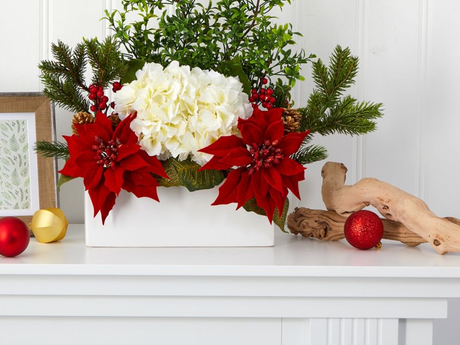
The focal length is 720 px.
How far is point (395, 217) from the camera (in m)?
1.09
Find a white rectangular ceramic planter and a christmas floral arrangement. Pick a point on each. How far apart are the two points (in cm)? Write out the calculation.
White rectangular ceramic planter: pixel (175, 221), depth ≈ 108.2 cm
Christmas floral arrangement: pixel (199, 88), depth ≈ 101.8 cm
Offset in the image plane ≈ 19.6 cm
Depth offset = 108.2 - 101.8 = 6.4 cm
Total distance = √(offset in the image plane² + depth offset²) = √(19.6² + 6.4²) = 20.6 cm
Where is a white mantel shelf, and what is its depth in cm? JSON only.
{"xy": [164, 257], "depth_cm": 100.9}
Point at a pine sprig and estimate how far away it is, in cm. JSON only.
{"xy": [335, 101], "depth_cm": 111.0}
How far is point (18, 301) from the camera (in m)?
0.99
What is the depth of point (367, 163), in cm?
133.7
